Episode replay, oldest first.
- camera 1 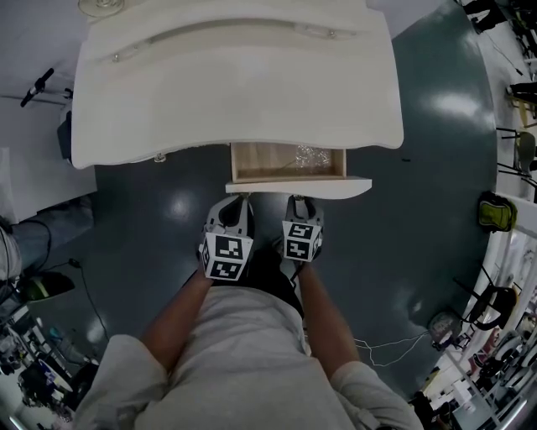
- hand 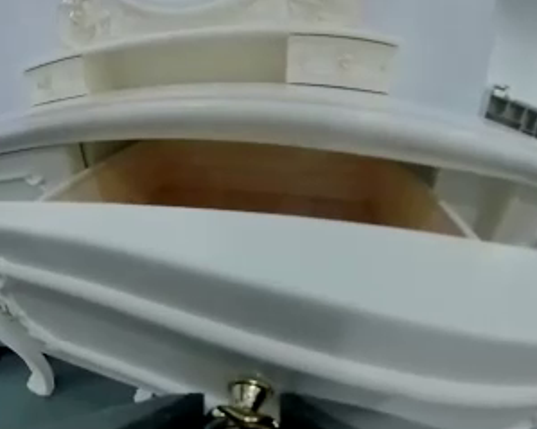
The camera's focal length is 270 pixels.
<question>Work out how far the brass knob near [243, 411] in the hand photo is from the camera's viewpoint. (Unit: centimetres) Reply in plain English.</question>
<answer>Estimated at 8.7 centimetres.</answer>
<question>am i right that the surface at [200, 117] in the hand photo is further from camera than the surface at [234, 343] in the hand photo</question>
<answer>Yes.</answer>
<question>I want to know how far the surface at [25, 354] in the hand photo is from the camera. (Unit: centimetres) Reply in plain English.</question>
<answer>The camera is 49.3 centimetres from the surface at [25, 354] in the hand photo.</answer>
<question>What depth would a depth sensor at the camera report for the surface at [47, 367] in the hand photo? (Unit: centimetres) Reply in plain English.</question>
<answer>Around 55.9 centimetres.</answer>
